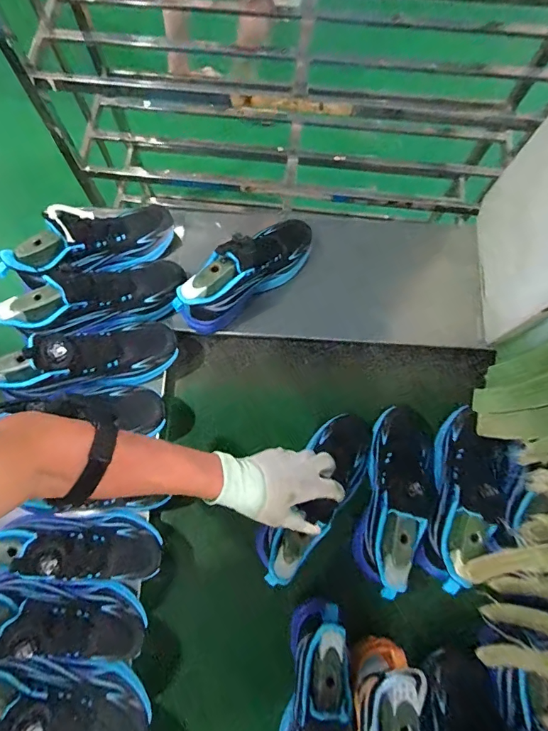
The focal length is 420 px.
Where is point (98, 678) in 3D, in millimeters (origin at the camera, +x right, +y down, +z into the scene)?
(-235, 419, 531)

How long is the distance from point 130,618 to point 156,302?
1.559ft

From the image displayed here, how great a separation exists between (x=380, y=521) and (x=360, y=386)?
0.217 meters

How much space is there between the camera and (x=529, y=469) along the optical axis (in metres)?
0.575

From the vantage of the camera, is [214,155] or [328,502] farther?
[214,155]

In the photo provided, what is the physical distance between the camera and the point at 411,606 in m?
0.670

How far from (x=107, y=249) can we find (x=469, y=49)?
30.25 inches

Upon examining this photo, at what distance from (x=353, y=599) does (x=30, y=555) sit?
0.541 meters

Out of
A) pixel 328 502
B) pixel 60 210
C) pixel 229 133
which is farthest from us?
pixel 229 133

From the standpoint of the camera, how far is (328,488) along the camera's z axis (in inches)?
20.67

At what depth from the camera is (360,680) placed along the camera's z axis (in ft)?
1.866

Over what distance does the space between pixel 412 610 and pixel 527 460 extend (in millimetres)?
299

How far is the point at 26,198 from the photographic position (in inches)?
80.12

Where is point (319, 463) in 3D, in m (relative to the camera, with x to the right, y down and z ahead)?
(0.057, 0.127, 0.536)

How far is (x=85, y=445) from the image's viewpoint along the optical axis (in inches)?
14.59

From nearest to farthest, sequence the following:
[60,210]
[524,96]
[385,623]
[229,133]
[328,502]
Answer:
[328,502] → [60,210] → [385,623] → [524,96] → [229,133]

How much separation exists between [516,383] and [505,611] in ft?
1.020

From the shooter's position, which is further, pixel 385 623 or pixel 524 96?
pixel 524 96

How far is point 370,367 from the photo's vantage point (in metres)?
0.719

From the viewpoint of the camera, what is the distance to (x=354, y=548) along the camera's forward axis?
2.107 ft

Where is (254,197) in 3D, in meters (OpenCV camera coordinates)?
(-0.048, -0.393, 0.988)

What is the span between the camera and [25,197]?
2.030 meters

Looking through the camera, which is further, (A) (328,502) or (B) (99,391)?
(B) (99,391)
